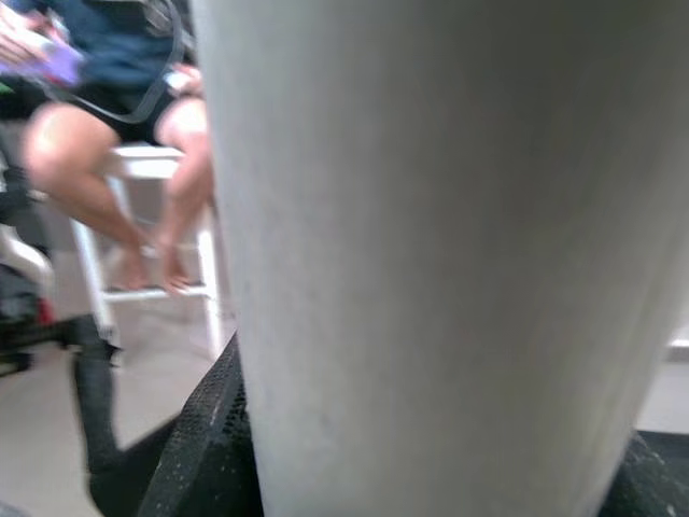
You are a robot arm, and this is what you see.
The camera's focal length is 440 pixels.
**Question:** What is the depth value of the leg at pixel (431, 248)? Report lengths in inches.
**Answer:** 1.9 inches

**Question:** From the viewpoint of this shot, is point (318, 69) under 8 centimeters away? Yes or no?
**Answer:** yes

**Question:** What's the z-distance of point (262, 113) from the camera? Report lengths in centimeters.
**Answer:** 4.8 centimeters

